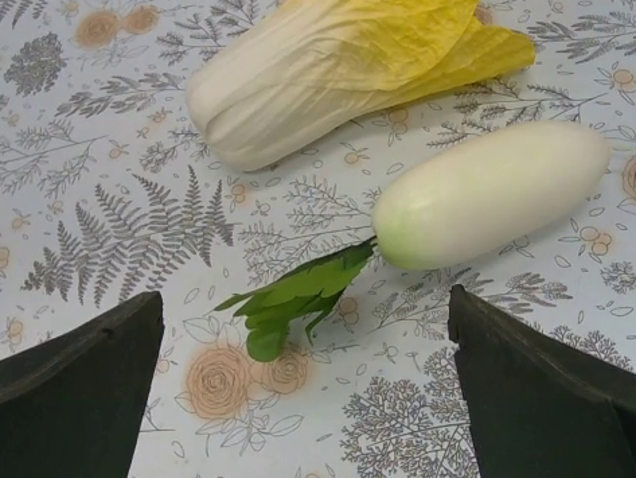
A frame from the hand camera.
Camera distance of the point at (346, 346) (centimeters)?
30 centimeters.

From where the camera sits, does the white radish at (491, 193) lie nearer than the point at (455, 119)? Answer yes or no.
Yes.

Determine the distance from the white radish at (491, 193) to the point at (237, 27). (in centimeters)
25 centimeters.

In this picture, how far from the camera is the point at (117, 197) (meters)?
0.37 meters.

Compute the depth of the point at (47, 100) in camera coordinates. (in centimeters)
42 centimeters.

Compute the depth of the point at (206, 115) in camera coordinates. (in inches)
12 inches.

